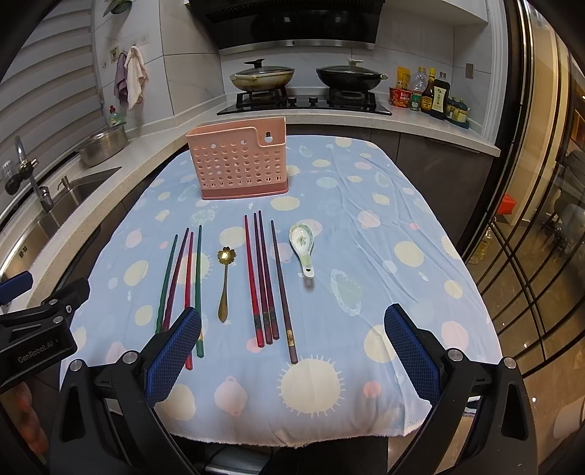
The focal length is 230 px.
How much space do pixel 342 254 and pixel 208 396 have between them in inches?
10.27

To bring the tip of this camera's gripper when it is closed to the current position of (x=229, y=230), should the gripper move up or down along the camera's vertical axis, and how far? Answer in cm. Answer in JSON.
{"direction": "up", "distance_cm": 6.2}

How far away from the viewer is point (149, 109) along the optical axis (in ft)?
2.409

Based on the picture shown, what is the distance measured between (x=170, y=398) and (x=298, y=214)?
0.343 m

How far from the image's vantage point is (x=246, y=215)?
39.8 centimetres

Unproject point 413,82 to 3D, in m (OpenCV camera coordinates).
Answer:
(0.702, -0.961, 0.931)

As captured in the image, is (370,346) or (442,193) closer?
(370,346)

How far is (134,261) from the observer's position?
0.328 m

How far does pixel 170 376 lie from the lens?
7.2cm

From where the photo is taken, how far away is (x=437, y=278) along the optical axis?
0.288 meters

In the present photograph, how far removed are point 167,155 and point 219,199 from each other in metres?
0.364

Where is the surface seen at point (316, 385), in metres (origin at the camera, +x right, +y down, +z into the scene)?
(0.023, 0.143, 0.200)

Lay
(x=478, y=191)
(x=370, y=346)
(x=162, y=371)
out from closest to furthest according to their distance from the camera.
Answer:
(x=162, y=371)
(x=370, y=346)
(x=478, y=191)

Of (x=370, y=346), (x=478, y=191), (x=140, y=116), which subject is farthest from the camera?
(x=478, y=191)

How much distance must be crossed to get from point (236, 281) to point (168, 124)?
2.940ft

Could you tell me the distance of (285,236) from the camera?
360 millimetres

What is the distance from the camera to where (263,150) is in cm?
38.1

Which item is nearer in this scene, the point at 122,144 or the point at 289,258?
the point at 289,258

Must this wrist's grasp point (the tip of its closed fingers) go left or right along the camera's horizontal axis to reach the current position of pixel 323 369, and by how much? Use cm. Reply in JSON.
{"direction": "right", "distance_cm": 3.0}

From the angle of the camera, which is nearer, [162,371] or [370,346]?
[162,371]

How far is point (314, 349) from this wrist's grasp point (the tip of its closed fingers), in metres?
0.129

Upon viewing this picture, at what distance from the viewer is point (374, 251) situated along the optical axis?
330 millimetres

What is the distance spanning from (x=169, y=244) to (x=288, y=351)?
274mm

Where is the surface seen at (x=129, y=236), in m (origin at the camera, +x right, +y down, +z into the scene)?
(-0.336, -0.019, 0.375)

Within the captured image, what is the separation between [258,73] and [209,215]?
809 mm

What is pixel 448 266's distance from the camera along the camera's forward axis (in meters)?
0.303

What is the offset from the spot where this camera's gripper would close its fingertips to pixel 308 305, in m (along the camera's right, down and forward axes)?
(0.016, 0.037, 0.142)
